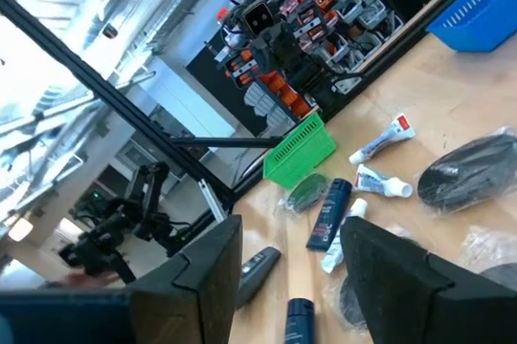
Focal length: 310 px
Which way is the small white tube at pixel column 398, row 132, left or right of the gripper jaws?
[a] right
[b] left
a
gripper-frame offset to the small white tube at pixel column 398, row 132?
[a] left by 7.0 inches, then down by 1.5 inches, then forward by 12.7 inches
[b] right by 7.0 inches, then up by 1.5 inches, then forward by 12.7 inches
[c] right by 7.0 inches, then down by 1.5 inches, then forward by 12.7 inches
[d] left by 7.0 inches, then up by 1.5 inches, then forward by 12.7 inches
c
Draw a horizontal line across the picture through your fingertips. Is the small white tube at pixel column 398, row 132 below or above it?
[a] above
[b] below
a
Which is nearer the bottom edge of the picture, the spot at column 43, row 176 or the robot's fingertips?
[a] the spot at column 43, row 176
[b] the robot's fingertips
b
